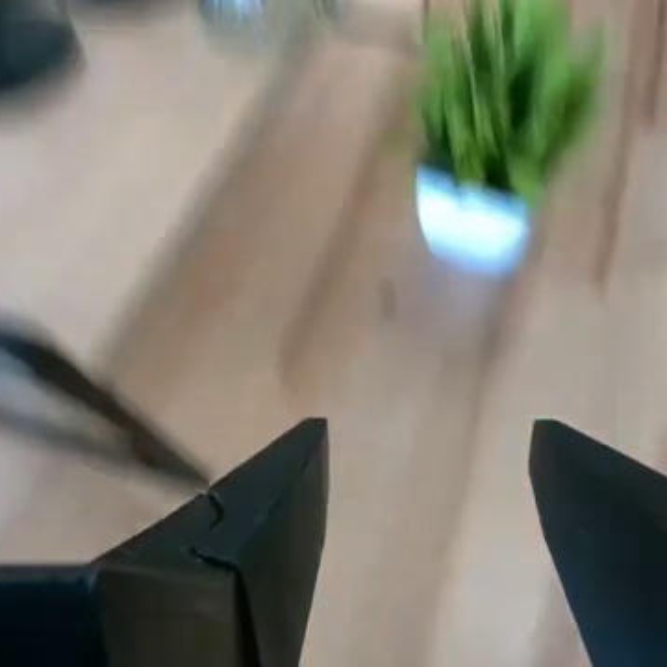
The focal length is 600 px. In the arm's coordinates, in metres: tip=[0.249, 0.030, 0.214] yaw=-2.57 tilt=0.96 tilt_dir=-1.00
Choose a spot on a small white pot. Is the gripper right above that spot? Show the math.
Small white pot: pixel (477, 225)
Spot straight below the gripper: (401, 634)
Offset right in the image ~ 0.045 m
Offset up in the image ~ 0.197 m
Image right, in the arm's axes = (cos(yaw), sin(yaw)) = (cos(-2.57), sin(-2.57)) = (-0.841, -0.541)
Image up, in the arm's axes = (-sin(yaw), cos(yaw)) = (0.541, -0.841)
Move = offset right * image right + offset up * image up = 0.045 * (-0.841, -0.541) + 0.197 * (0.541, -0.841) = (0.069, -0.190) m
New position = tip + move = (0.249, 0.030) + (0.069, -0.190) = (0.318, -0.160) m
Length of the move = sqrt(0.069**2 + (-0.190)**2) = 0.202 m
Lined up (within 0.02 m)? 0.202 >= 0.02, so no
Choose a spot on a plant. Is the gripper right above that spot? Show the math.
Plant: pixel (514, 73)
Spot straight below the gripper: (401, 634)
Offset right in the image ~ 0.052 m
Offset up in the image ~ 0.213 m
Image right, in the arm's axes = (cos(yaw), sin(yaw)) = (cos(-2.57), sin(-2.57)) = (-0.841, -0.541)
Image up, in the arm's axes = (-sin(yaw), cos(yaw)) = (0.541, -0.841)
Move = offset right * image right + offset up * image up = 0.052 * (-0.841, -0.541) + 0.213 * (0.541, -0.841) = (0.072, -0.207) m
New position = tip + move = (0.249, 0.030) + (0.072, -0.207) = (0.321, -0.177) m
Length of the move = sqrt(0.072**2 + (-0.207)**2) = 0.219 m
Lined up (within 0.02 m)? 0.219 >= 0.02, so no
